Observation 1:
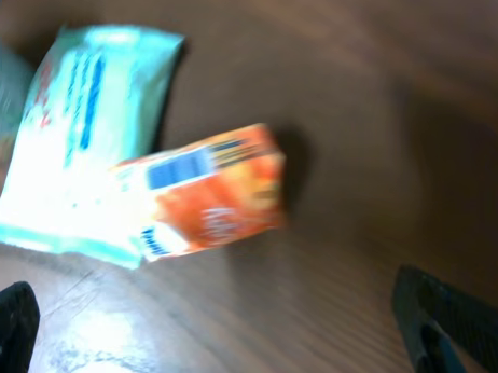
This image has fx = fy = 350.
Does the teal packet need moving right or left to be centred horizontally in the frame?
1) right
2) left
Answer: 1) right
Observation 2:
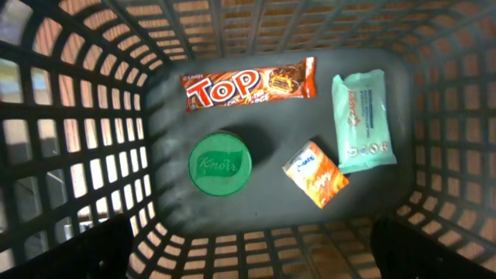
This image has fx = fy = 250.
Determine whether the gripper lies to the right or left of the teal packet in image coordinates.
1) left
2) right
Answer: 1) left
